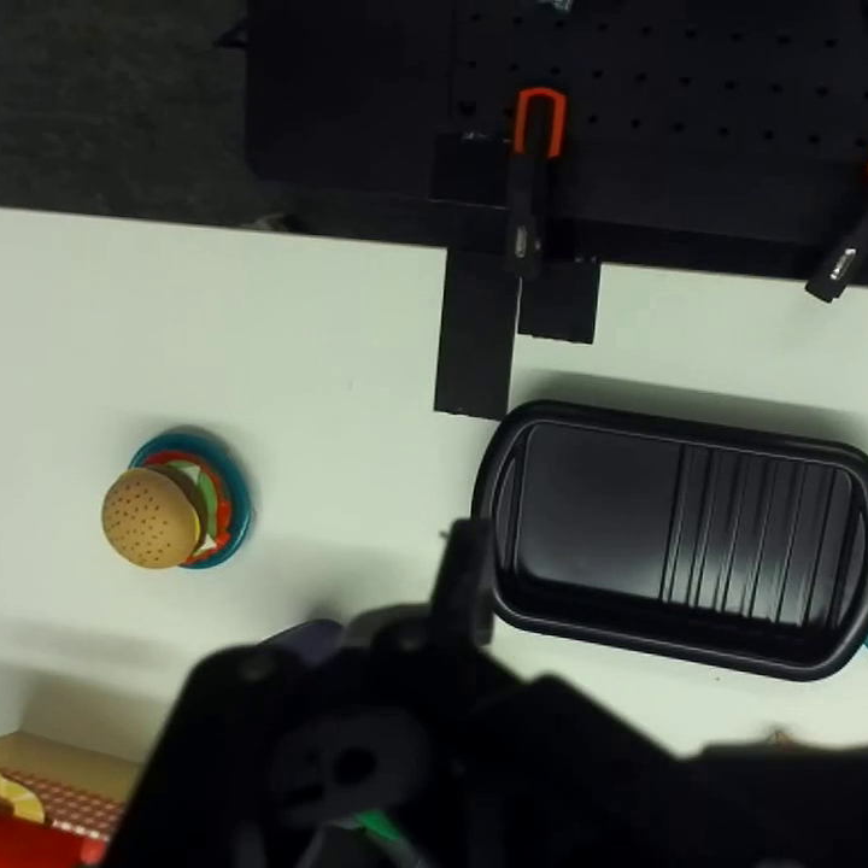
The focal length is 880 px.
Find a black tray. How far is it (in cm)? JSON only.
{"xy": [695, 534], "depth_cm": 57.5}
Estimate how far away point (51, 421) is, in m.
0.657
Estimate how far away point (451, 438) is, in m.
0.599
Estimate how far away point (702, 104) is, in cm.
51.6
